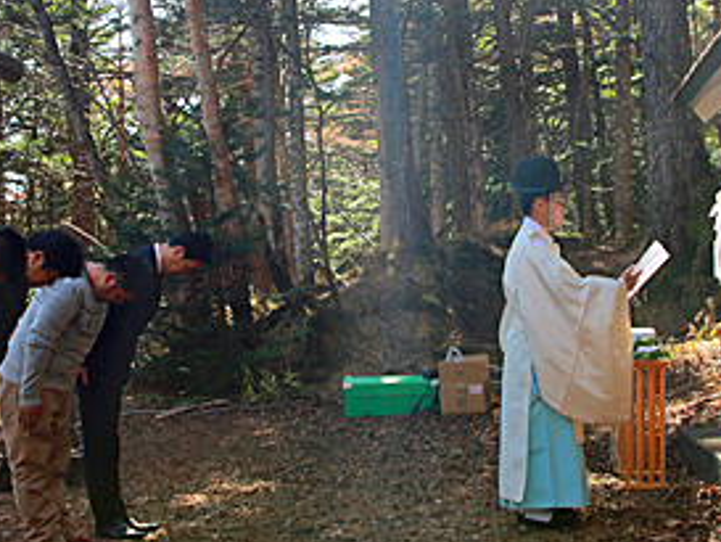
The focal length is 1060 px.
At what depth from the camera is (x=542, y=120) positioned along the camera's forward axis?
33182 mm

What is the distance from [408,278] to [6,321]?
9.76 metres

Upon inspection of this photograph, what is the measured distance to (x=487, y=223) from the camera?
26.7 meters

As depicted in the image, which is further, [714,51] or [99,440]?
[714,51]

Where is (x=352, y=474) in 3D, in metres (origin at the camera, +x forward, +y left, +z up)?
(8.62, 0.06, -1.62)

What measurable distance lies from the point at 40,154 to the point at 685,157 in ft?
35.6

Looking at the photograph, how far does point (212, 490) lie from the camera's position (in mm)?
8188

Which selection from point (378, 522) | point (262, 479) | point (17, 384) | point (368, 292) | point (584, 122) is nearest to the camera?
point (17, 384)

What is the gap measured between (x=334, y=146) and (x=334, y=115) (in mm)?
5292

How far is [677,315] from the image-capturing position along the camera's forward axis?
43.5ft

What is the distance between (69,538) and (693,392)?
6.71 metres

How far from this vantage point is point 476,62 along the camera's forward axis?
28.0 metres

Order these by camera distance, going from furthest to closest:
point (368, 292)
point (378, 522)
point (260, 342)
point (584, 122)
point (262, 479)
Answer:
point (584, 122) > point (368, 292) > point (260, 342) > point (262, 479) > point (378, 522)

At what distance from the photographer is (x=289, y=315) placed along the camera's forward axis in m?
14.2

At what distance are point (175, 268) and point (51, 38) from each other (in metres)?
9.45

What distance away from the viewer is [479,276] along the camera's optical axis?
53.5 ft

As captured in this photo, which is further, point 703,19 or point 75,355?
point 703,19

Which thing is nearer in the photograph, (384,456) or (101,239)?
(384,456)

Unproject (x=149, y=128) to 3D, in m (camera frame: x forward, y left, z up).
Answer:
(12.99, 2.61, 1.77)

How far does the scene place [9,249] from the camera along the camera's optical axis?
4.92 m

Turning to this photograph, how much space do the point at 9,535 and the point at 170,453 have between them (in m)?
3.28

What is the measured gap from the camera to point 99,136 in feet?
66.6

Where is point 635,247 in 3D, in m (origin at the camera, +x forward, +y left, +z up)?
(18.25, -4.75, 0.42)
